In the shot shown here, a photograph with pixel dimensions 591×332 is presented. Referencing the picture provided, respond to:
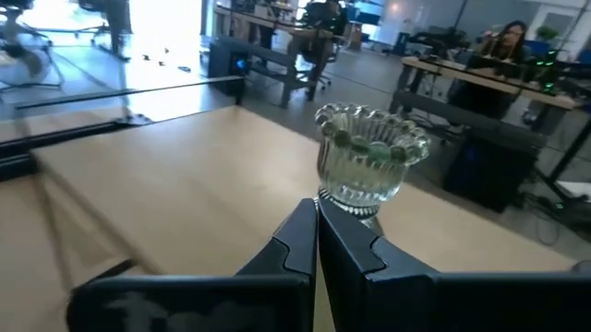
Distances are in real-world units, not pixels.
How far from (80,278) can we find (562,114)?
2.91 meters

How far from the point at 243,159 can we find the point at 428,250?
152 mm

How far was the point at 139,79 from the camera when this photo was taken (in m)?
3.25

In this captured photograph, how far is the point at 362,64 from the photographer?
4.48m

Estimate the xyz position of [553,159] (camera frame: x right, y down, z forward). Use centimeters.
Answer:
(236.6, -3.9, 270.1)

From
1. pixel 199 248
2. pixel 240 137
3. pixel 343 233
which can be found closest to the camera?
pixel 343 233

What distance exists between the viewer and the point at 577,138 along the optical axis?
2378 mm

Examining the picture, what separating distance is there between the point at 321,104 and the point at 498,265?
3.58 m

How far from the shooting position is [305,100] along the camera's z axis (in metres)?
3.70

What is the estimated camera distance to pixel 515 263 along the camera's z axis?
193 mm

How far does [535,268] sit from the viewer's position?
191 mm

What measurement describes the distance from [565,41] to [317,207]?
11.353ft

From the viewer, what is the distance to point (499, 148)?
2060 mm

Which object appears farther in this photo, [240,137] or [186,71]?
[186,71]

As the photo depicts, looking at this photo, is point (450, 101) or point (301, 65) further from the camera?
point (301, 65)

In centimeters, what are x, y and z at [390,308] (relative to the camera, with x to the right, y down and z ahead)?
(1.6, 2.5, 5.1)

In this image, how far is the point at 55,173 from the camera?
0.19 m
